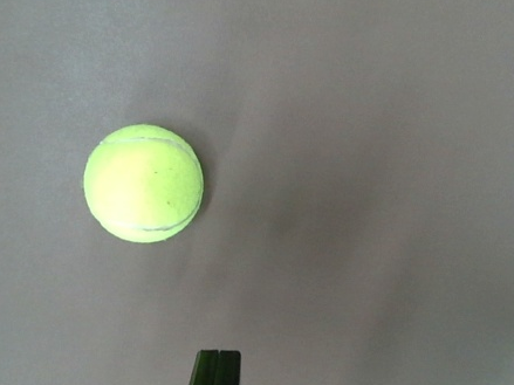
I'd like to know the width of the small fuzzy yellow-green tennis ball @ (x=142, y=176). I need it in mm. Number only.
66

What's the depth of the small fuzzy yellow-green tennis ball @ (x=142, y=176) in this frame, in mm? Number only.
243

